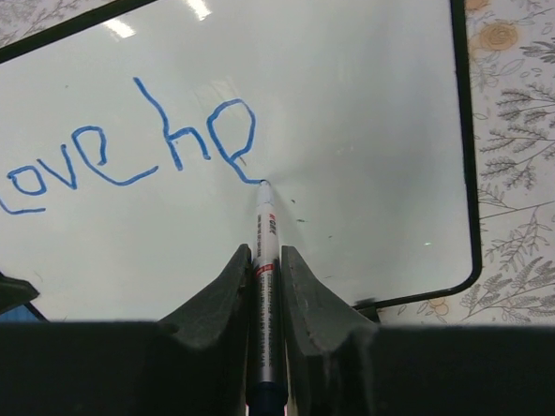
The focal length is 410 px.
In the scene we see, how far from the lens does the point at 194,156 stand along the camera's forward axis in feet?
0.639

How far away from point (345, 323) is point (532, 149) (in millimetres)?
282

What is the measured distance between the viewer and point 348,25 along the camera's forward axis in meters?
0.153

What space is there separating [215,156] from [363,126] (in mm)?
70

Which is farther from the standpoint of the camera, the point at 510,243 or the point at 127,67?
the point at 510,243

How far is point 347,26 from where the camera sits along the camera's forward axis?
0.504 feet

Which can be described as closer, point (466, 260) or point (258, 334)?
point (258, 334)

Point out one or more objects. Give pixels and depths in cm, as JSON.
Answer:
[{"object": "glossy whiteboard", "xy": [358, 81], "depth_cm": 16.6}, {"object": "slim marker", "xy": [263, 222], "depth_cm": 16.1}]

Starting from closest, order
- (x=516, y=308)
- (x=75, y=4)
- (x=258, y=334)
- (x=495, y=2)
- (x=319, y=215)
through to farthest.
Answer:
1. (x=258, y=334)
2. (x=319, y=215)
3. (x=516, y=308)
4. (x=495, y=2)
5. (x=75, y=4)

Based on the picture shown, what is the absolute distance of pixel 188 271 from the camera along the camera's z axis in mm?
245

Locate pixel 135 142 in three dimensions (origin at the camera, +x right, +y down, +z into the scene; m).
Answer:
(-0.068, -0.031, 0.193)

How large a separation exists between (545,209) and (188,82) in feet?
0.830

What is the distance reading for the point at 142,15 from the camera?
15.7cm

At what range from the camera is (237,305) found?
92 millimetres

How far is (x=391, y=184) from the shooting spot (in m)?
0.195

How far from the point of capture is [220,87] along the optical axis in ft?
0.565

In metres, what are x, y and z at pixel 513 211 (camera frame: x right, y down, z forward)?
(0.165, 0.002, 0.285)

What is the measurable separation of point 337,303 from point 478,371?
0.204ft
